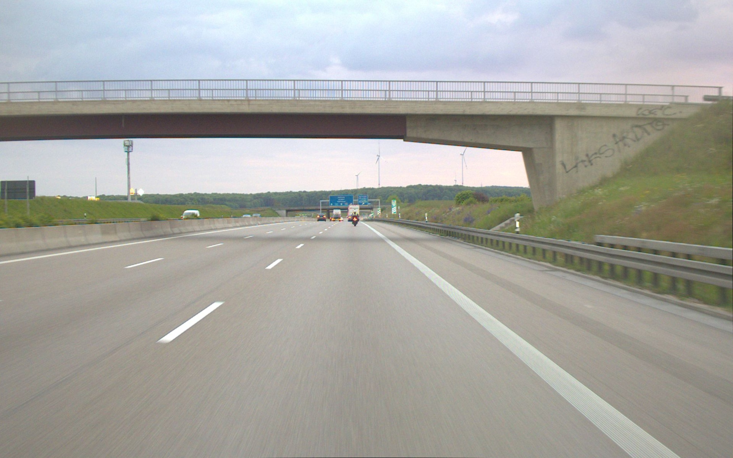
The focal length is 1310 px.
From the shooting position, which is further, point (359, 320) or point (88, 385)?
point (359, 320)

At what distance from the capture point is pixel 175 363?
12.7m

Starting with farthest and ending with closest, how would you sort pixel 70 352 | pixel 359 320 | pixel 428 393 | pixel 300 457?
pixel 359 320
pixel 70 352
pixel 428 393
pixel 300 457

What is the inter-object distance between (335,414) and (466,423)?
101 cm

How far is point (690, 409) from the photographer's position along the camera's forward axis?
10.00 m

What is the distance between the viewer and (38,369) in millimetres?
12258

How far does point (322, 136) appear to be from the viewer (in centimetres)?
7164

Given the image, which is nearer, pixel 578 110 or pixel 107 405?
pixel 107 405

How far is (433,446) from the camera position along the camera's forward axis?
8.37 meters

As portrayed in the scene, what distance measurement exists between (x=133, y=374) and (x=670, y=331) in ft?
25.0

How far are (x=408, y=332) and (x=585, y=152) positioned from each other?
171ft

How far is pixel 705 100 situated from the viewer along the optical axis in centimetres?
6640

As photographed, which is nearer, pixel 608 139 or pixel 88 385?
pixel 88 385

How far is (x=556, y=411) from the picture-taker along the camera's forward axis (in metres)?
9.98

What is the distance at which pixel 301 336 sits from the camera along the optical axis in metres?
15.4

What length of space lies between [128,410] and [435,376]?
3.21m

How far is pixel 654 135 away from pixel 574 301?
46718 millimetres

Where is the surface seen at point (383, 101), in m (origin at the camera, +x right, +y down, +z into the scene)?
(0.97, -6.19, 66.22)

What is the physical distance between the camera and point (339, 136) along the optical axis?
2815 inches

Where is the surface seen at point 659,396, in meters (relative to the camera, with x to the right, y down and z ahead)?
(2.42, 1.40, 10.75)

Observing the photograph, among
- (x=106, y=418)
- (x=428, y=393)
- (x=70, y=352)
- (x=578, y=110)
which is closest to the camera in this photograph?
(x=106, y=418)

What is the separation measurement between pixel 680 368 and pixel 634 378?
100cm

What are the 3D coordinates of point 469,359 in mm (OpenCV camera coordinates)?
(1072, 1370, 13380)
